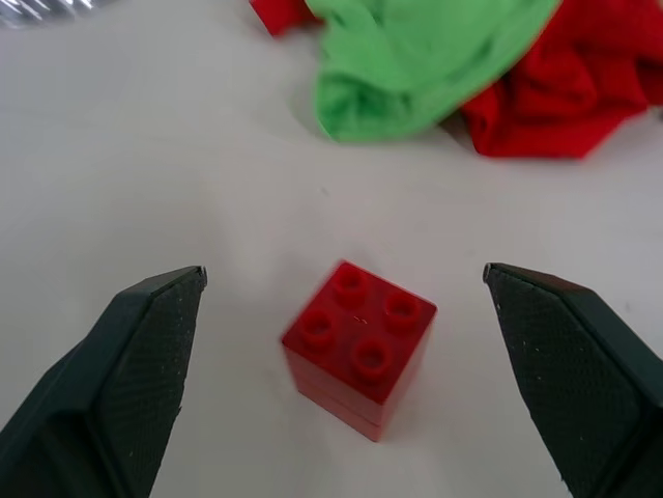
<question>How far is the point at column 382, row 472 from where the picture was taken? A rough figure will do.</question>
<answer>around 12cm</answer>
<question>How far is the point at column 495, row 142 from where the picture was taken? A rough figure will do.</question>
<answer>around 21cm</answer>
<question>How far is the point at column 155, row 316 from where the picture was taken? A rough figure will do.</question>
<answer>around 7cm</answer>
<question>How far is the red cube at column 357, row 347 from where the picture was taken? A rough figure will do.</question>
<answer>around 11cm</answer>
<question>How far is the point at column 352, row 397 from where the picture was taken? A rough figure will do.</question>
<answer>around 11cm</answer>
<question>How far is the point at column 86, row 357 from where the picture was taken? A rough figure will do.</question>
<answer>around 6cm</answer>
